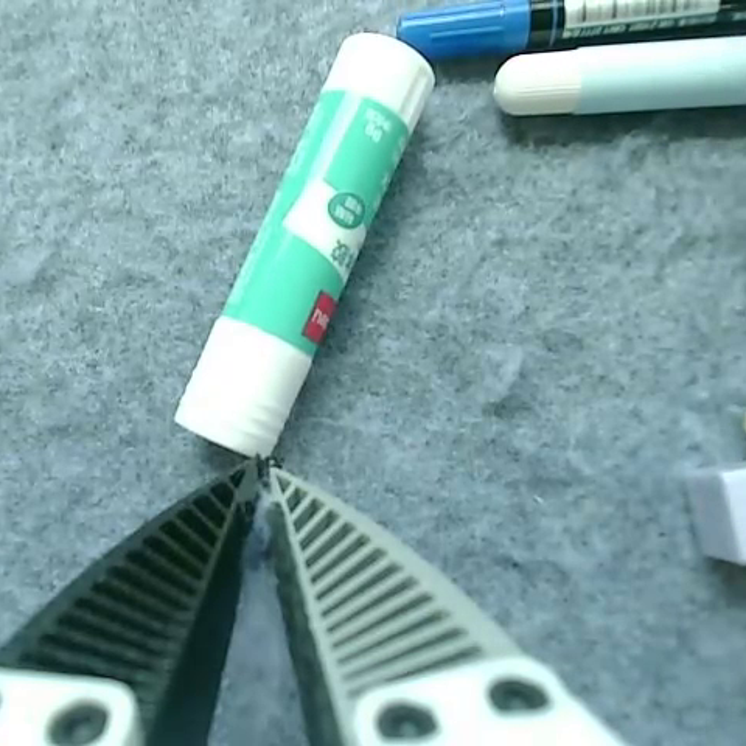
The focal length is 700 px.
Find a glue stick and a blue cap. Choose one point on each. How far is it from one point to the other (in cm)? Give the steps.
Glue stick: pixel (254, 366), depth ≈ 12.4 cm
Blue cap: pixel (491, 27), depth ≈ 13.7 cm
Offset across the image ≈ 8.1 cm
Depth offset = 13.7 - 12.4 = 1.3 cm
Total distance = √(offset across the image² + depth offset²) = √(8.1² + 1.3²) = 8.2 cm
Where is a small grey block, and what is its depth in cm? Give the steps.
Location: (734, 498)
Opposite edges: (733, 465), (733, 561)
Apparent span = 561 - 465 = 96 px
True span ≈ 1.6 cm
Depth = focal length · true span / apparent span = 700 · 1.6 / 96 = 11.7 cm
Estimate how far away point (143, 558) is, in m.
0.102
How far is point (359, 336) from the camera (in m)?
0.141
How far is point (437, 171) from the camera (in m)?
0.142
